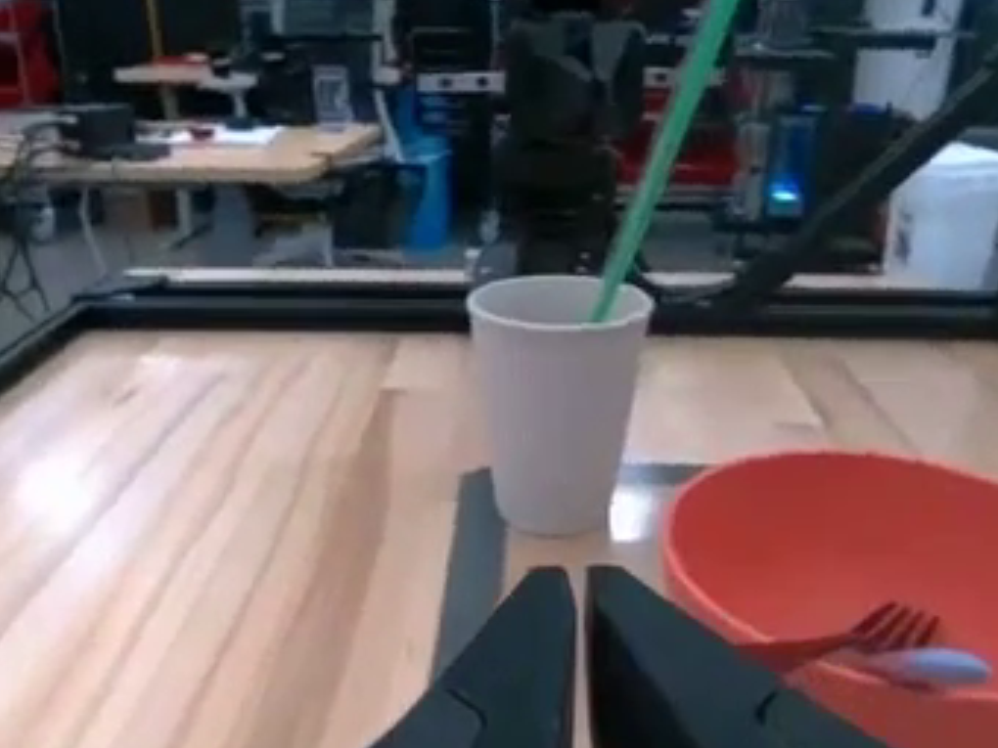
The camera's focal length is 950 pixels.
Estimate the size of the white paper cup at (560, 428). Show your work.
Physical size ≈ 12.8 cm
Edge pixels: (560, 277), (560, 535)
Size in the image = 535 − 277 = 258 px
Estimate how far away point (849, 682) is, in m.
0.249
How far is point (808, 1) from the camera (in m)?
4.267
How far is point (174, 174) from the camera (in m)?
1.901
